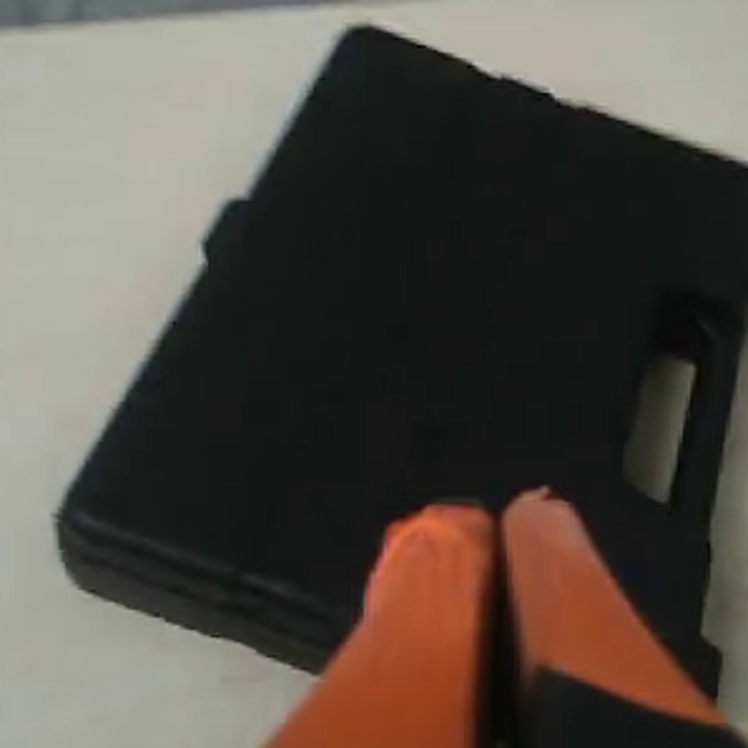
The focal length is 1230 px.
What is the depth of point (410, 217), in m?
0.534
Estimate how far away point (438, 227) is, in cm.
53.5
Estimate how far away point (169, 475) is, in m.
0.434
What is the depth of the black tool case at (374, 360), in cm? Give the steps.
Physical size ≈ 21.8 cm
Edge pixels: (189, 294), (714, 481)
Size in pixels = √((714 - 189)² + (481 - 294)²) = 557 px
Depth = focal length · physical size / size in pixels = 1230 · 21.8 / 557 = 48.1 cm
